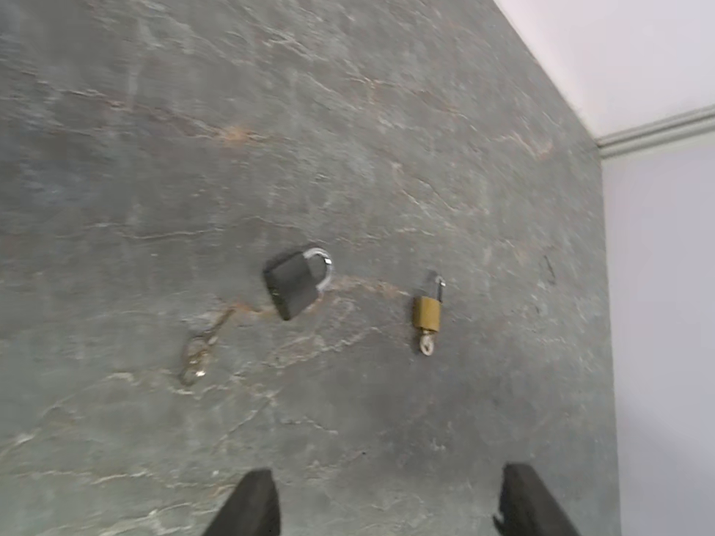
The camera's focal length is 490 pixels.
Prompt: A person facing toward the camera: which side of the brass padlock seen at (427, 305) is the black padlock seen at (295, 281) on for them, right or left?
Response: right

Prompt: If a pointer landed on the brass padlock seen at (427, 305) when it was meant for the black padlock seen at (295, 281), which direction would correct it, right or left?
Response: left

